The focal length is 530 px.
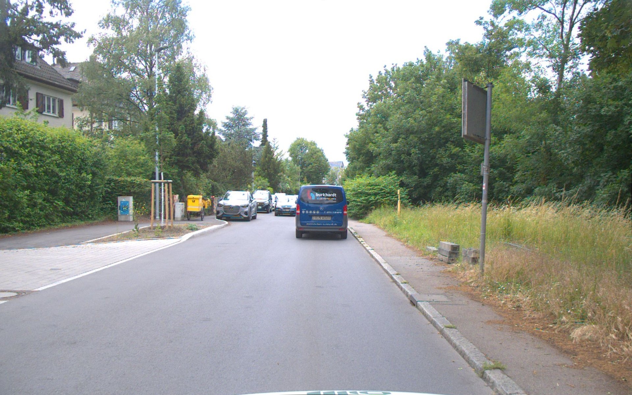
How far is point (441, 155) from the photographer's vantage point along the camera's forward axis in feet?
107

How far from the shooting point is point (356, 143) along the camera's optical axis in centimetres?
4549

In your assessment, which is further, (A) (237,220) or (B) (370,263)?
(A) (237,220)

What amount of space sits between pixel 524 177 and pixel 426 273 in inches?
685

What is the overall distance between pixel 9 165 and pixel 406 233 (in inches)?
516

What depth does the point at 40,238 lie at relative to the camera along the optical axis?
16672mm

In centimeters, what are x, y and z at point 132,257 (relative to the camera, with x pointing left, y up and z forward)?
(459, -146, 1290)

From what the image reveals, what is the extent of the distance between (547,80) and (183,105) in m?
18.9

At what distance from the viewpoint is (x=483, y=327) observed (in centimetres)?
605

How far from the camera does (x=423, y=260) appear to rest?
12.2 metres

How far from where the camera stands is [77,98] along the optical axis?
3617 centimetres

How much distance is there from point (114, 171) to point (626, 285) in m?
25.1

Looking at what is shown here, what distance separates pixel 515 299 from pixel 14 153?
1607cm

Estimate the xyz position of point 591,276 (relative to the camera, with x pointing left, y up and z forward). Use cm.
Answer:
(-338, -98, 665)

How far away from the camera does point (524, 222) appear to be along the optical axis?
1408 cm

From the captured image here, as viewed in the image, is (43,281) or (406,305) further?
(43,281)

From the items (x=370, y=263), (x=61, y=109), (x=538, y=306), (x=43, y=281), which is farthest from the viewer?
(x=61, y=109)

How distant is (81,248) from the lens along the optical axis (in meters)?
14.3

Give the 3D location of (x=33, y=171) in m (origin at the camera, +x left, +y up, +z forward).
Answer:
(9.96, 0.77, 18.37)

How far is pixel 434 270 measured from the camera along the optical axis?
10643 mm

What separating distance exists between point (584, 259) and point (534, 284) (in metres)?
0.89

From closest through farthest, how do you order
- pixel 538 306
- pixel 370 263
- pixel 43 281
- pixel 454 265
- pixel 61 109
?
pixel 538 306 < pixel 43 281 < pixel 454 265 < pixel 370 263 < pixel 61 109

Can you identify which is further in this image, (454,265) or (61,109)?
(61,109)
